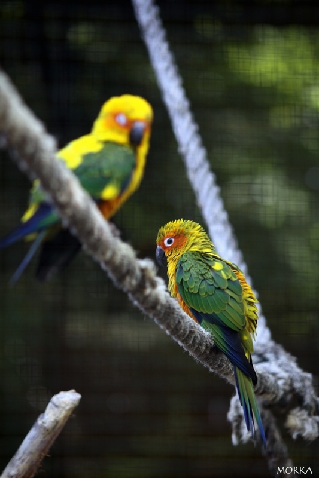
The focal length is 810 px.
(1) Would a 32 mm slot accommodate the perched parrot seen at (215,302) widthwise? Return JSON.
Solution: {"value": false}
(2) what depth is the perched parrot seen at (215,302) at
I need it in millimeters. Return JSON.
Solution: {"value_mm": 859}
